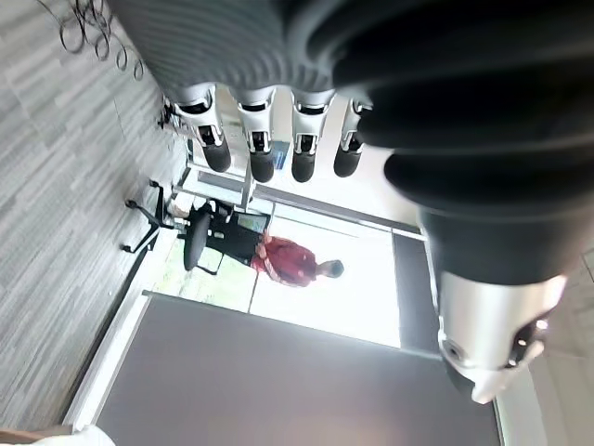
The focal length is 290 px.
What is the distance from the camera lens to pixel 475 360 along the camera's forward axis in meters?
0.126

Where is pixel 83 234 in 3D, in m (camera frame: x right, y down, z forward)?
(-0.792, -0.018, 1.040)

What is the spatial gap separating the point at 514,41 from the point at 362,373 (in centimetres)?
200.2

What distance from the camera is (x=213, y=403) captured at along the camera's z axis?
1.492 metres

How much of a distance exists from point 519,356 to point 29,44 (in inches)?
40.98

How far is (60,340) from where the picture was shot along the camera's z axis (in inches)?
41.55

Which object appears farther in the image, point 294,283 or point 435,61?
point 294,283

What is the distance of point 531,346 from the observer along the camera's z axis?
0.371 feet

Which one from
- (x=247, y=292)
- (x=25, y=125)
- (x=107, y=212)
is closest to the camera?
(x=25, y=125)

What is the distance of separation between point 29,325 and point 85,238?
32.5 centimetres

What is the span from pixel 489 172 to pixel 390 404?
2.048m

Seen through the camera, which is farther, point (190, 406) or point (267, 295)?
point (267, 295)

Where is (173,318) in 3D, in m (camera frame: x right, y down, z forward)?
(-0.738, 0.444, 1.638)

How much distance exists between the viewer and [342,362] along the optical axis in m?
1.814

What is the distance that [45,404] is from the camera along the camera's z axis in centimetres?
104.6

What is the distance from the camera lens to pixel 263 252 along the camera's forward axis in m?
1.935

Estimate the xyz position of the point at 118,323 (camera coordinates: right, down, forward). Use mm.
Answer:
(-923, 419, 1444)

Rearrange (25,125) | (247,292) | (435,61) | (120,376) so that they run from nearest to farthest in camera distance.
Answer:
(435,61), (25,125), (120,376), (247,292)

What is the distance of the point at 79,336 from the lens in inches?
46.08

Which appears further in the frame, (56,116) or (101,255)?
(101,255)

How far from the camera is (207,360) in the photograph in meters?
1.583

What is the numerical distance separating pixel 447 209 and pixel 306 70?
4.9 centimetres

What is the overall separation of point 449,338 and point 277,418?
1699mm
